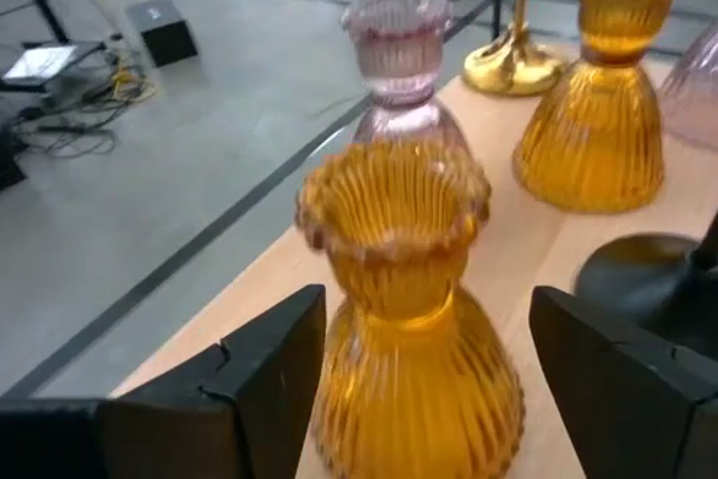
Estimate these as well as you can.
[INFO] end effector tip to the black stemmed holder near [686, 298] distance: 10 cm
